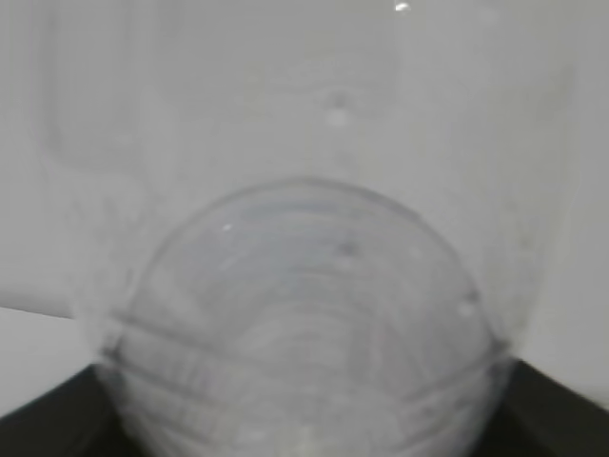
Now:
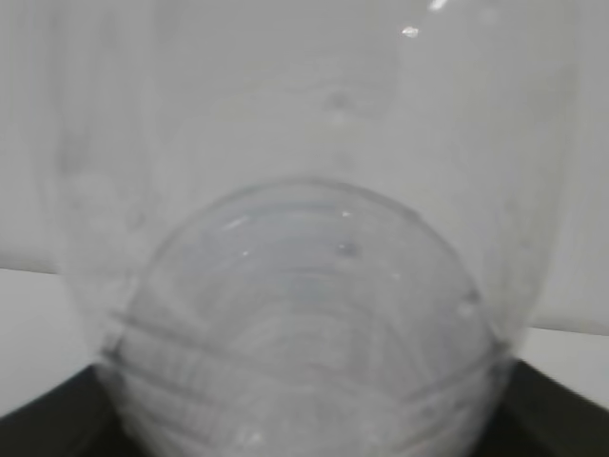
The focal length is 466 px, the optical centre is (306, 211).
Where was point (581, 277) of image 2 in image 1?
out of view
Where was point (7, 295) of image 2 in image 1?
[61, 341]
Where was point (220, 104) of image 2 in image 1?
[276, 169]
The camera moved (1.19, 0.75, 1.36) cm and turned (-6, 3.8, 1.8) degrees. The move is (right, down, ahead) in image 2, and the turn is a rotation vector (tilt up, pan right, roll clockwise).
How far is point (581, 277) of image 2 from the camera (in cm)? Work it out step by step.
In image 1: out of view, so can't triangulate
Depth by eye ≈ 36.2 cm
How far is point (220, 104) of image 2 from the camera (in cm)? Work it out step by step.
In image 1: (276, 169)
Lens distortion: small
With the camera's turn undone = (276, 169) rotated by (6, -3.8, -1.8) degrees = (242, 120)
Parallax in x = 242 − 220 = 22 px
Pixels from centre = 242 − 306 = -64 px
Depth = (focal length × move right − pixels from centre × move ahead) ÷ parallax = (466 × 1.19 − (-64) × 1.36) ÷ 22 = (554.54 − (-87.04)) ÷ 22 = 641.58 ÷ 22 = 29.2 cm
